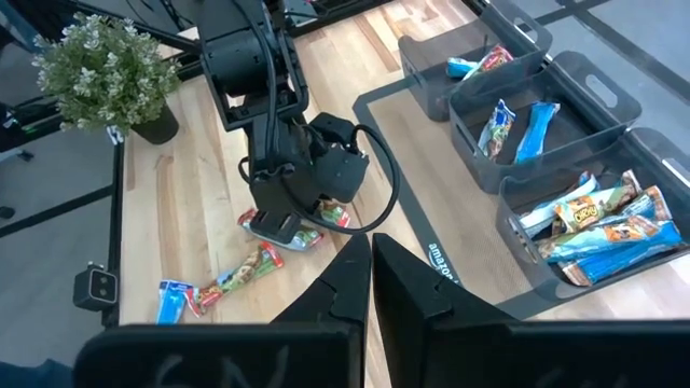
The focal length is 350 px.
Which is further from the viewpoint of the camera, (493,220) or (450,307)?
(493,220)

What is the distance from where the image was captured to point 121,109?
0.513m

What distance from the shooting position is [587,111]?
19.08 inches

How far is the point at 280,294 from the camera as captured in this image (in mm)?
460

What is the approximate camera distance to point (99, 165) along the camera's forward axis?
1.899 m

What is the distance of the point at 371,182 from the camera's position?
0.522m

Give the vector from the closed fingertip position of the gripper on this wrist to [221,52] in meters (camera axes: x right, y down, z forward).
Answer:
(-0.112, -0.135, 0.184)

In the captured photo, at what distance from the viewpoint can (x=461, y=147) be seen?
0.486m

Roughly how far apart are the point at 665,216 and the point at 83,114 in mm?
766

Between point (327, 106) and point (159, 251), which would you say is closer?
point (159, 251)

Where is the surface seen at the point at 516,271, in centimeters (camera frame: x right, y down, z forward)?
(20.9, 9.6, 42.0)

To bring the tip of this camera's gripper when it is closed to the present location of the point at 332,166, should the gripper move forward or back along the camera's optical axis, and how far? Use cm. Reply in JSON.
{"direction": "forward", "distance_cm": 27.8}

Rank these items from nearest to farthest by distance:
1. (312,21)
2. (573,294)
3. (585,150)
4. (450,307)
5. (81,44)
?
(450,307) → (573,294) → (585,150) → (81,44) → (312,21)

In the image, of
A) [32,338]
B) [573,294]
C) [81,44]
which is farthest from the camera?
[32,338]

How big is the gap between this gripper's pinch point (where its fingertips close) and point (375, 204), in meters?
0.395

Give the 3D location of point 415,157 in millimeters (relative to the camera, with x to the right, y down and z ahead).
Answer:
(109, -50, 530)

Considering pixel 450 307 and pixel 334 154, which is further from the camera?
pixel 334 154

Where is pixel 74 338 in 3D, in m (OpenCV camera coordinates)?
(-1.081, 0.597, 1.402)

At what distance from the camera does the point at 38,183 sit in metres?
1.911

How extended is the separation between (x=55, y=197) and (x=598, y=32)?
2.798 meters

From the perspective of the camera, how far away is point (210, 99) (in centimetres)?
69.1

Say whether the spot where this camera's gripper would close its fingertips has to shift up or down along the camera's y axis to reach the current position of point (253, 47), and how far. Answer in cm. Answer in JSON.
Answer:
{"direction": "up", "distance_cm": 13.9}

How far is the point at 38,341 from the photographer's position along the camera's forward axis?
1.427 meters

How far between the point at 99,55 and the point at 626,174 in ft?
2.302

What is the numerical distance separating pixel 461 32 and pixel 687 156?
351 millimetres

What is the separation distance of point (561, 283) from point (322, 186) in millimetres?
266

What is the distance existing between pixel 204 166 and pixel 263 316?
0.288 m
